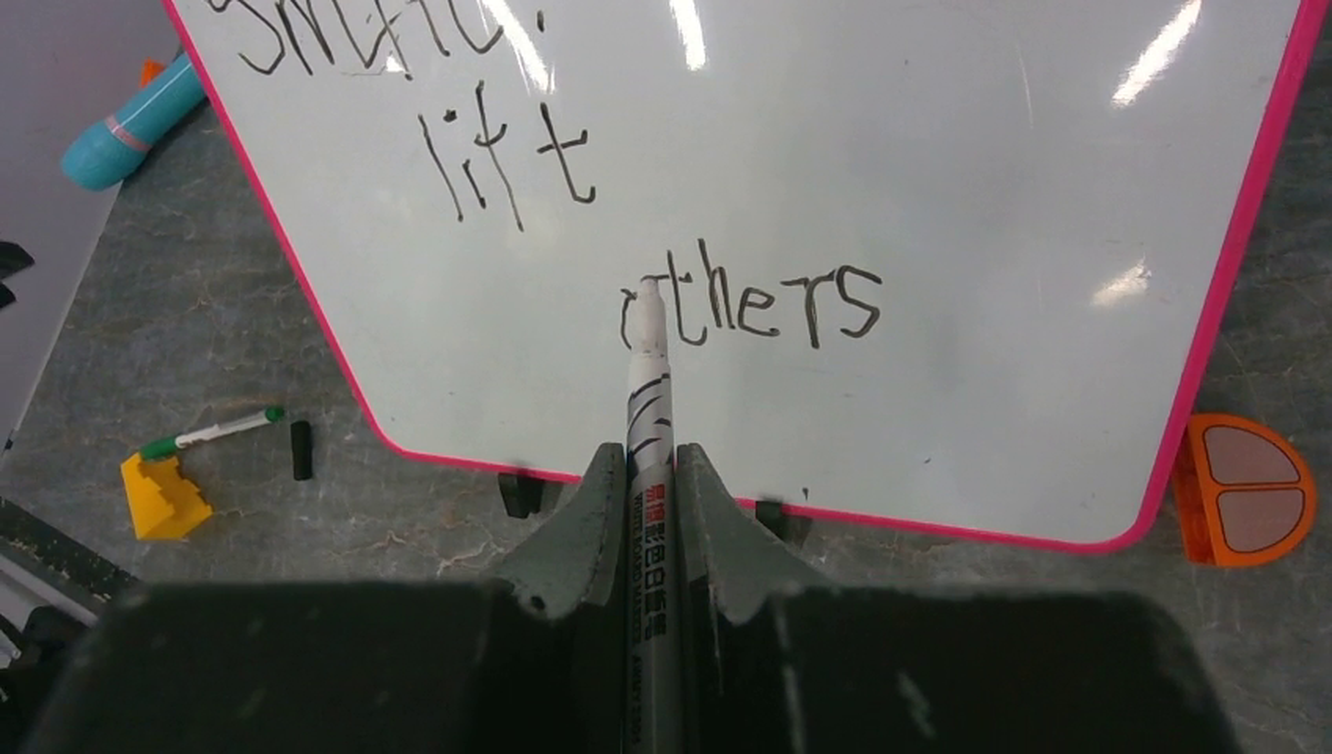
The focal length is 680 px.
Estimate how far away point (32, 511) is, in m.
0.584
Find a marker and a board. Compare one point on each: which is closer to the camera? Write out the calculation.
Marker: pixel (159, 448), depth ≈ 52.9 cm
Board: pixel (918, 187), depth ≈ 23.3 cm
Comparison: 23.3 < 52.9
Closer to the camera: board
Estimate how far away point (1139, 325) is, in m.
0.233
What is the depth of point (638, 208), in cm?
27.6
